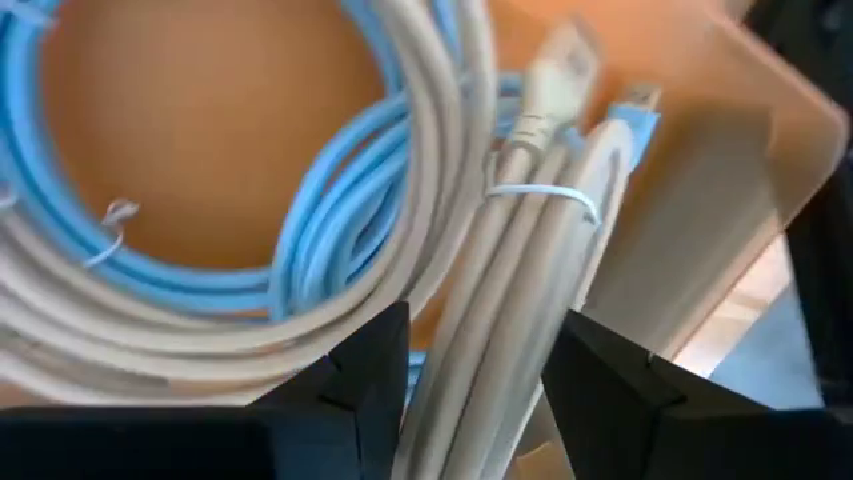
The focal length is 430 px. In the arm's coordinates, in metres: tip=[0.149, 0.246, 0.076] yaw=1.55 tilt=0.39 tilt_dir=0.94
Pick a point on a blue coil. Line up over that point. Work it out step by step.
Blue coil: at (333, 254)
Spot straight below the gripper: (468, 316)
Error right in the image: about -0.028 m
Error up in the image: about -0.005 m (measured in the arm's xy plane; from this camera angle, the point appears above the landing spot)
Image right, in the arm's axes = (cos(yaw), sin(yaw)) = (cos(1.55), sin(1.55)) = (0.021, 1.000)
Image up, in the arm's axes = (-sin(yaw), cos(yaw)) = (-1.000, 0.021)
Move = error right * image right + error up * image up = -0.028 * (0.021, 1.000) + (-0.005) * (-1.000, 0.021) = (0.004, -0.028) m
Goal = tip + move = (0.149, 0.246) + (0.004, -0.028) = (0.153, 0.218) m
Distance to move = sqrt(0.004^2 + (-0.028)^2) = 0.028 m
Already lined up (within 0.02 m)? 0.028 >= 0.02, so no
